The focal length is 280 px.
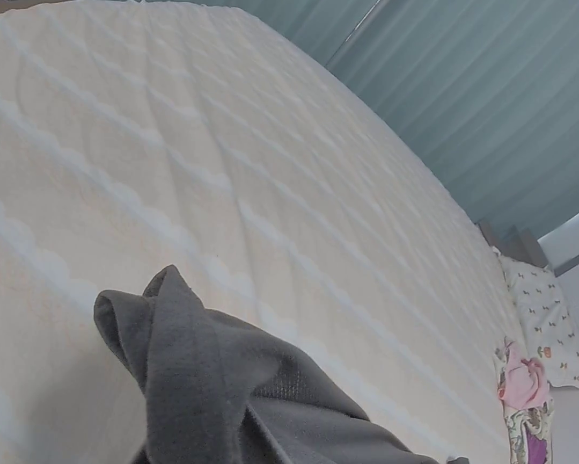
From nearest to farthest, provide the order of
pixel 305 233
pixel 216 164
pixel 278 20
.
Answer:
1. pixel 216 164
2. pixel 305 233
3. pixel 278 20

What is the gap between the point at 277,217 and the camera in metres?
0.282

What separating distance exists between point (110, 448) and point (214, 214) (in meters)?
0.183

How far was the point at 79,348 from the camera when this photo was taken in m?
0.110

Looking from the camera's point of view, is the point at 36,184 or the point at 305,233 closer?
the point at 36,184

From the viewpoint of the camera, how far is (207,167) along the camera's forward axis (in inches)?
9.97

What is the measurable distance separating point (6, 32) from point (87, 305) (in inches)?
13.44

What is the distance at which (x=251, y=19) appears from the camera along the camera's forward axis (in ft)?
2.915

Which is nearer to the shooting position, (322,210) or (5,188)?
(5,188)

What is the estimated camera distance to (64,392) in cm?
9.3

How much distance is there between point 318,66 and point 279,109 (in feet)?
2.254

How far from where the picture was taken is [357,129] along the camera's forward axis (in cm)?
72.7

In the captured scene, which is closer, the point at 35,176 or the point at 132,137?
the point at 35,176

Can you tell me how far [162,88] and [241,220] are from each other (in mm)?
200

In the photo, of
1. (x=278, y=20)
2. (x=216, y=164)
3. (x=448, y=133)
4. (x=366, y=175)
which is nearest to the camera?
(x=216, y=164)

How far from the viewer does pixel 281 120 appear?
0.436 m

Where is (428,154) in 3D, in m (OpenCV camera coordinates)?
(0.779, -0.421, 1.518)

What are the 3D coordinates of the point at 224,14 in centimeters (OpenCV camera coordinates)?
(-15.4, -66.6, 71.8)

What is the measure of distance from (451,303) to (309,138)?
1.303 feet

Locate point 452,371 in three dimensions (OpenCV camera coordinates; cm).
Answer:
(26.3, 20.3, 38.8)

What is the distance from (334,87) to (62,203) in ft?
3.036

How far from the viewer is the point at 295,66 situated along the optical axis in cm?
76.6

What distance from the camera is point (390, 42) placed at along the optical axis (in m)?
1.216
